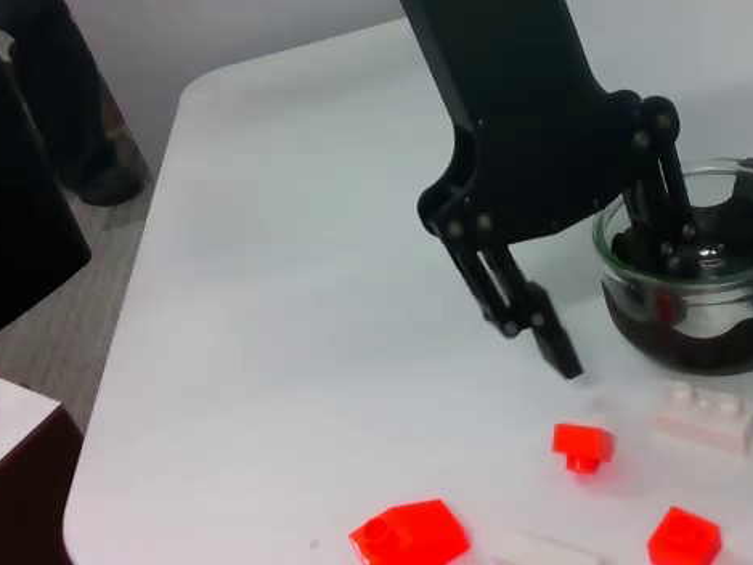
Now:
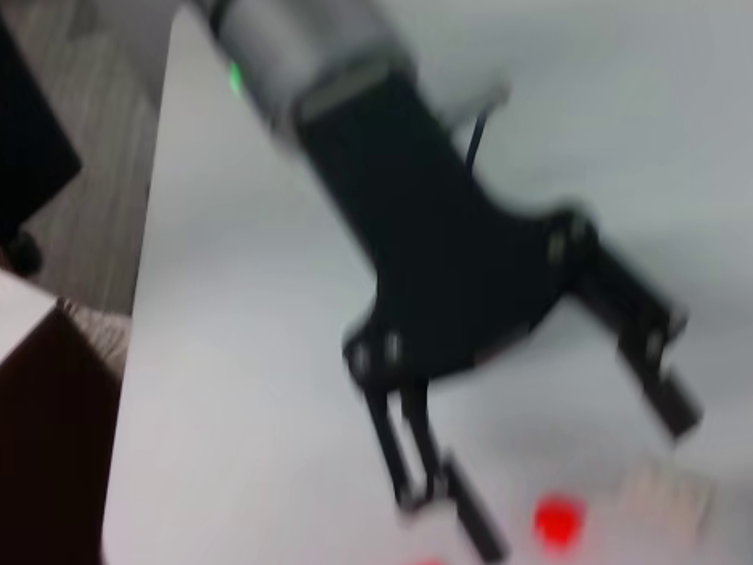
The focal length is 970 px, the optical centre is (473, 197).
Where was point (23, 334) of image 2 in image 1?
[21, 439]
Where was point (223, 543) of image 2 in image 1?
[198, 524]
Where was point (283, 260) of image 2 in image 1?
[280, 261]
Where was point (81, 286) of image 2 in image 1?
hidden
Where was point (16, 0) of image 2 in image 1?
hidden
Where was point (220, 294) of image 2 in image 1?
[213, 297]
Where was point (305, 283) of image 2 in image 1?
[303, 278]
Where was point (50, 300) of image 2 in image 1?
[55, 403]
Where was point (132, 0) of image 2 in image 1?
[147, 79]
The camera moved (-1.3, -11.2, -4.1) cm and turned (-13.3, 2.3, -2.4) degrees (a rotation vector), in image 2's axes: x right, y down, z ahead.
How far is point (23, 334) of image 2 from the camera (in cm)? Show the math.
In image 1: (21, 439)
Lens distortion: small
Corrected for the turn = (21, 439) rotated by (13.3, -2.3, 2.4) degrees = (-19, 192)
Shift in y = 192 − 334 = -142 px
Pixels from centre = 192 − 197 = -5 px
Depth = (focal length × move down − pixels from centre × move ahead) / shift = (970 × (-11.2) − (-5) × (-4.1)) / (-142) = (-10864 − 20.5) / (-142) = -10884.5 / (-142) = 76.7 cm
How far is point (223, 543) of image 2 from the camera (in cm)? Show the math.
In image 1: (198, 524)
Lens distortion: small
Corrected for the turn = (198, 524) rotated by (13.3, -2.3, 2.4) degrees = (161, 278)
Shift in y = 278 − 543 = -265 px
Pixels from centre = 278 − 197 = 81 px
Depth = (focal length × move down − pixels from centre × move ahead) / shift = (970 × (-11.2) − 81 × (-4.1)) / (-265) = (-10864 − (-332.1)) / (-265) = -10531.9 / (-265) = 39.7 cm
